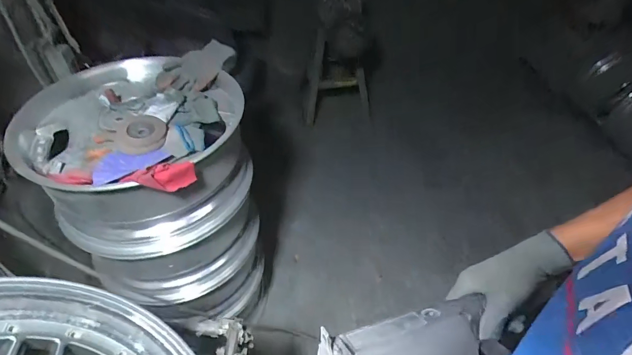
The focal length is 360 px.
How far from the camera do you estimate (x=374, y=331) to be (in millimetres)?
466

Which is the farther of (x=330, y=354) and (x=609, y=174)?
(x=609, y=174)

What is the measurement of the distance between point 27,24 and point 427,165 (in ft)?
5.237

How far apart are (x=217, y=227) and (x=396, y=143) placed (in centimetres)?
111.2

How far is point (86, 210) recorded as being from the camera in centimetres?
70.7

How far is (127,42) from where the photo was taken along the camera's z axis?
1.341 meters

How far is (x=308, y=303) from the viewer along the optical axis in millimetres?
1379

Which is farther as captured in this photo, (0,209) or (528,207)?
(528,207)

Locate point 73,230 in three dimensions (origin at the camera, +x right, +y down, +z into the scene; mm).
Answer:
(-541, 118, 781)

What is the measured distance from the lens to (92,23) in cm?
125.9

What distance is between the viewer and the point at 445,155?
1.761 m

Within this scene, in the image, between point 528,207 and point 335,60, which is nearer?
point 335,60

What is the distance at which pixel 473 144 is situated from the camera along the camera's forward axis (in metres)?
1.788

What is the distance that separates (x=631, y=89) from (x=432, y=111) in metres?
0.935

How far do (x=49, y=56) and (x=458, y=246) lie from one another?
6.519 ft

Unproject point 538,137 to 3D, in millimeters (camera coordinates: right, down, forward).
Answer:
(1117, -203, 1843)

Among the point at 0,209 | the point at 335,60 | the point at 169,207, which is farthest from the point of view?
the point at 335,60

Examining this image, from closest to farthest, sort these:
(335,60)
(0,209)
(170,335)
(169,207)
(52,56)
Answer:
(170,335) → (169,207) → (0,209) → (52,56) → (335,60)

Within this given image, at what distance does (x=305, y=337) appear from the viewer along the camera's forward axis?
1.205 metres

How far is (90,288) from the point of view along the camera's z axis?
458 millimetres

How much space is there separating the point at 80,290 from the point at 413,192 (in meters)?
1.580

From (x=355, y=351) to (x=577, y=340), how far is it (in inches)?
9.75

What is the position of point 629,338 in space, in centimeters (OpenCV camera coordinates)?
(18.3, 9.4, 21.5)
